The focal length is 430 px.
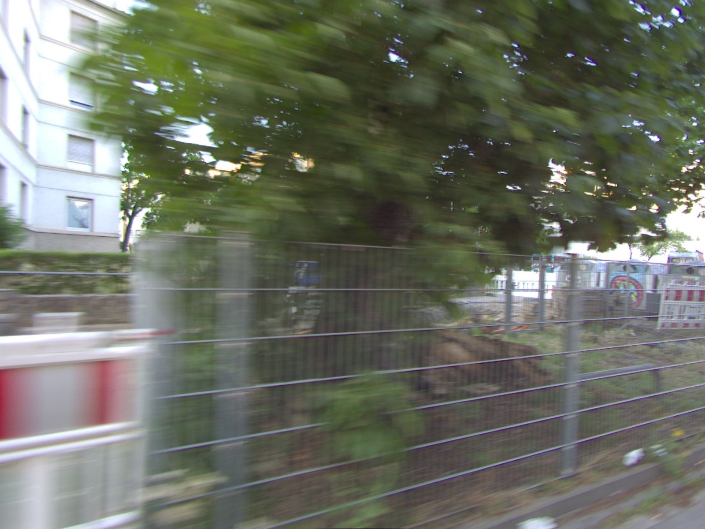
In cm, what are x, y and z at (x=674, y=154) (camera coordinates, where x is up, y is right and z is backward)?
(154, 472, -622)

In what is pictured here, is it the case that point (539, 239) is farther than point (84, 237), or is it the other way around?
point (84, 237)

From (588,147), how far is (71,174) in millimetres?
25724

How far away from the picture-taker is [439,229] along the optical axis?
2384 mm

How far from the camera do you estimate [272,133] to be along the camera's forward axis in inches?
65.4

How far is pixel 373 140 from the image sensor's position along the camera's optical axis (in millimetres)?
2192

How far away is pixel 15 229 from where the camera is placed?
882cm

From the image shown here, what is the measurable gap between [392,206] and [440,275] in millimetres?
410

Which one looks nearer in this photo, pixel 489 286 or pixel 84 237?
pixel 489 286

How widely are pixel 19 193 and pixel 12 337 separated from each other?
20140 mm

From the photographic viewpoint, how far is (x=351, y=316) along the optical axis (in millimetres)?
3304

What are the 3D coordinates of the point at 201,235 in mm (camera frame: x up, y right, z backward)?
(135, -725, -2105)

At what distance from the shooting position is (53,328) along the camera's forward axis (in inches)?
269

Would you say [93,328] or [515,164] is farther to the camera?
[93,328]

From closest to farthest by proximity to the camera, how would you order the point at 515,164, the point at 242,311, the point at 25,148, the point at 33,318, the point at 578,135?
the point at 242,311 < the point at 515,164 < the point at 578,135 < the point at 33,318 < the point at 25,148

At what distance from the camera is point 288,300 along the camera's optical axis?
82.4 inches

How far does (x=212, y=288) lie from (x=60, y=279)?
6.91 metres

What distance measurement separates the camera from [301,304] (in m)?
2.18

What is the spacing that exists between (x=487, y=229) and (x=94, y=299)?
697 cm

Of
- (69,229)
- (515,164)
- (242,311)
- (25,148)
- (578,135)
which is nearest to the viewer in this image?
(242,311)

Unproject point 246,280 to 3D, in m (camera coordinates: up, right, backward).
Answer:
(-0.08, -0.51, -2.12)

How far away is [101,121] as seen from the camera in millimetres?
2367

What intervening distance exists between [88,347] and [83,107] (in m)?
5.32
